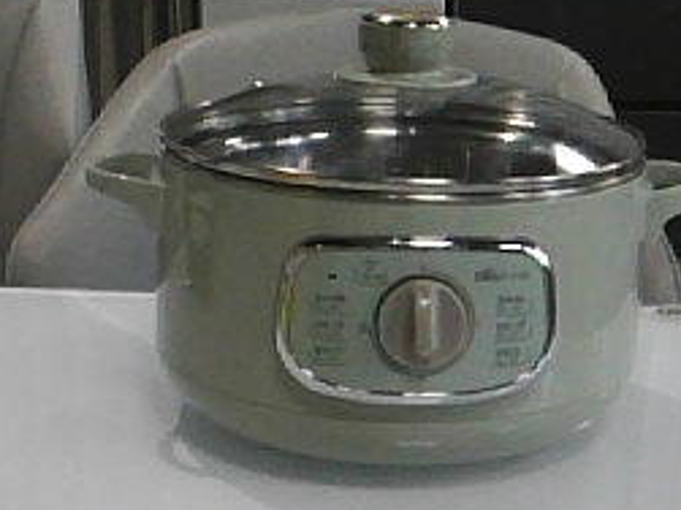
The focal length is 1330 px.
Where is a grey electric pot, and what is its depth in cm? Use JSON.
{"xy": [402, 240], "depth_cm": 56.3}
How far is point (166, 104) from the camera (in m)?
1.00
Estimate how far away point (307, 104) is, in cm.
65.2
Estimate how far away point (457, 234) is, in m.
0.56
